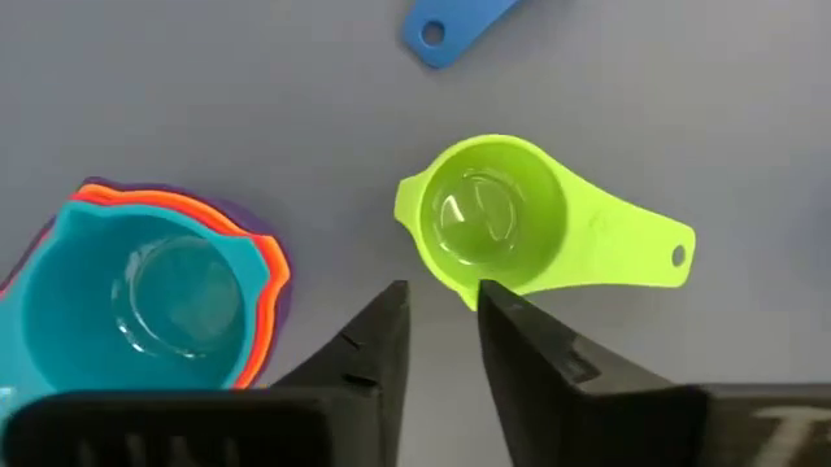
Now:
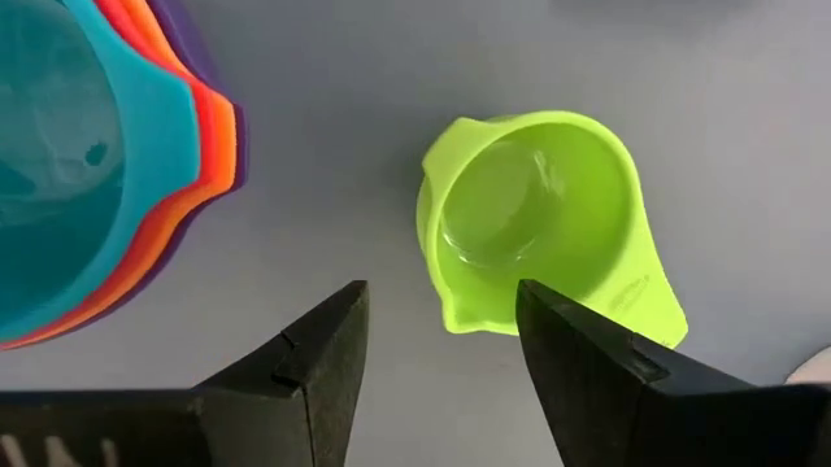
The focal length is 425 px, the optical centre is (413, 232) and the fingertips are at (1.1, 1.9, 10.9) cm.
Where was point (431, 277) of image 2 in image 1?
[443, 282]
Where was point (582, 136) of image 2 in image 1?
[492, 147]
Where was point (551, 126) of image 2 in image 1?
[462, 153]
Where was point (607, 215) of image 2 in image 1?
[547, 189]
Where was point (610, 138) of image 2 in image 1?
[509, 139]
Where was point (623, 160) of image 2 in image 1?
[528, 149]
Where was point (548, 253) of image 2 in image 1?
[529, 233]
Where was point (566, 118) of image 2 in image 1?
[465, 145]
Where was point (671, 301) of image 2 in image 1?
[654, 217]
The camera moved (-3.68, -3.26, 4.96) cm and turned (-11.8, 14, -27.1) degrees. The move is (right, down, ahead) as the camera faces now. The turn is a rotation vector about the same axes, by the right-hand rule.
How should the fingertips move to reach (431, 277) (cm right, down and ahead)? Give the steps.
Same point in image 1: (443, 282)
Lens distortion: small
Corrected for the turn = (443, 282) rotated by (11.8, -14, 27.1) degrees = (336, 181)
Parallax in y = 181 - 277 = -96 px
Pixels from centre = 181 - 232 = -51 px
Depth = (focal length * move down - pixels from centre * move ahead) / parallax = (425 * (-3.26) - (-51) * 4.96) / (-96) = (-1385.5 - (-252.96)) / (-96) = -1132.54 / (-96) = 11.8 cm
Right of the camera = (x - centre x) * depth / focal length = (431 - 413) * 11.8 / 425 = 0.5 cm
Down from the camera = (y - centre y) * depth / focal length = (277 - 232) * 11.8 / 425 = 1.2 cm
Offset = (right, down, depth) - fingertips = (0.5, 1.2, 11.8) - (1.1, 1.9, 10.9) = (-0.6, -0.7, 0.9) cm
Between the fingers? maybe
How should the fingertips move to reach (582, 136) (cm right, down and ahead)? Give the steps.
Same point in image 1: (492, 147)
Lens distortion: small
Corrected for the turn = (492, 147) rotated by (11.8, -14, 27.1) degrees = (444, 81)
Parallax in x = 444 - 582 = -138 px
Pixels from centre = 444 - 413 = 31 px
Depth = (focal length * move right - pixels from centre * move ahead) / parallax = (425 * (-3.68) - 31 * 4.96) / (-138) = (-1564 - 153.76) / (-138) = -1717.76 / (-138) = 12.4 cm
Right of the camera = (x - centre x) * depth / focal length = (582 - 413) * 12.4 / 425 = 4.9 cm
Down from the camera = (y - centre y) * depth / focal length = (136 - 232) * 12.4 / 425 = -2.8 cm
Offset = (right, down, depth) - fingertips = (4.9, -2.8, 12.4) - (1.1, 1.9, 10.9) = (3.8, -4.7, 1.5) cm
Between the fingers? no
